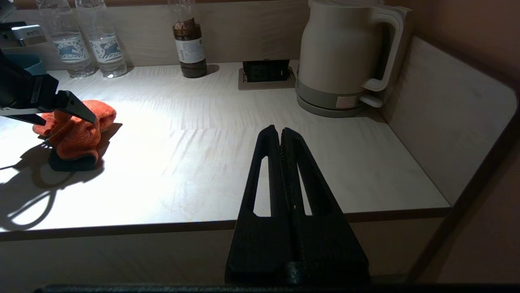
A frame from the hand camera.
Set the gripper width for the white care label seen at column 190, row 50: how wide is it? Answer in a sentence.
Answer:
Measured across, the white care label seen at column 190, row 50 comes to 6.0 centimeters.
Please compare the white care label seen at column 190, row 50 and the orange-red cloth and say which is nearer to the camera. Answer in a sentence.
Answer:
Of the white care label seen at column 190, row 50 and the orange-red cloth, the lower depth value goes to the orange-red cloth.
